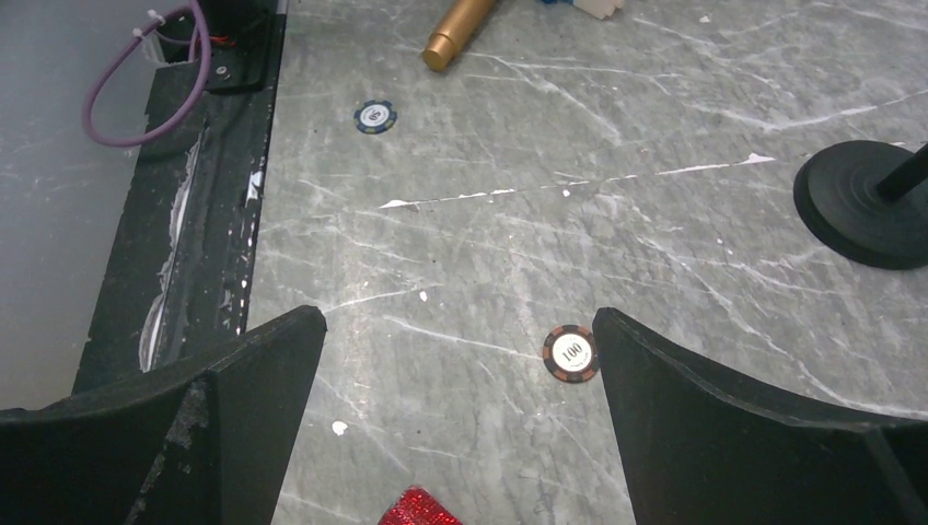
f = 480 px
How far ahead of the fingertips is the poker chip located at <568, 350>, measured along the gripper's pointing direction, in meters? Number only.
0.081
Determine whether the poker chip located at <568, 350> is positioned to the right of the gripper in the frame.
yes
